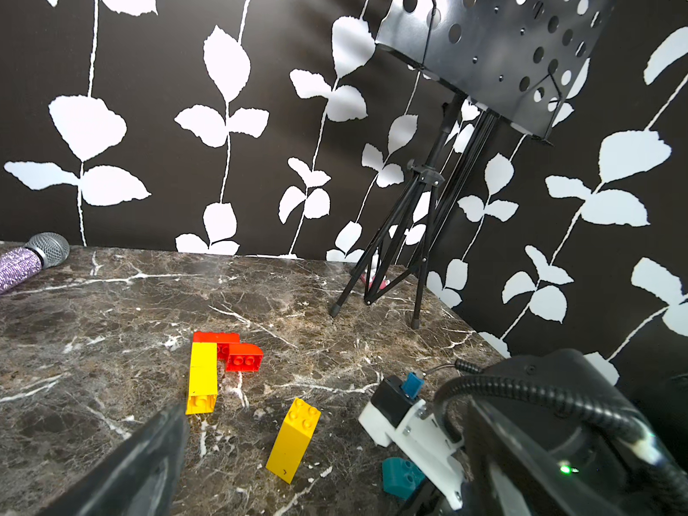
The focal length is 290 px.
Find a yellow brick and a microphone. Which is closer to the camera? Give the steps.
Yellow brick: pixel (295, 434), depth ≈ 29.0 cm
Microphone: pixel (54, 250), depth ≈ 44.0 cm
Comparison: 29.0 < 44.0
Closer: yellow brick
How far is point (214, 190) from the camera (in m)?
0.617
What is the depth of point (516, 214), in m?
0.765
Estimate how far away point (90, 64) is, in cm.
44.4
